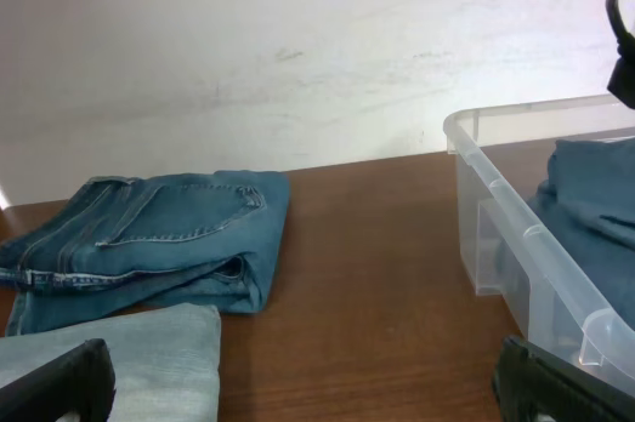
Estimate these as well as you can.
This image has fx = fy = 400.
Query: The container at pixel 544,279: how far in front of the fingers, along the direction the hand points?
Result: 3.0 inches
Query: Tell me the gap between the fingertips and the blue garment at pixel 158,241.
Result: 12.2 inches
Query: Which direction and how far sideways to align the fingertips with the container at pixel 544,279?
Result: 4.2 inches to the right
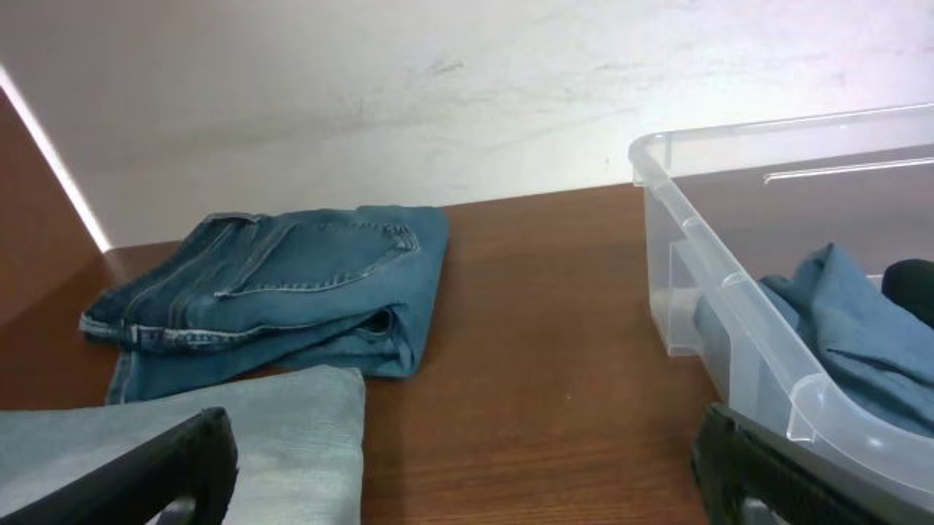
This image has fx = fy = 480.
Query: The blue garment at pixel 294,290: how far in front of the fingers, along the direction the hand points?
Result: 10.0 inches
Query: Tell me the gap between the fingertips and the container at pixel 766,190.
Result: 13.6 inches
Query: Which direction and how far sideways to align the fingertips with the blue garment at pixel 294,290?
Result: 5.4 inches to the left
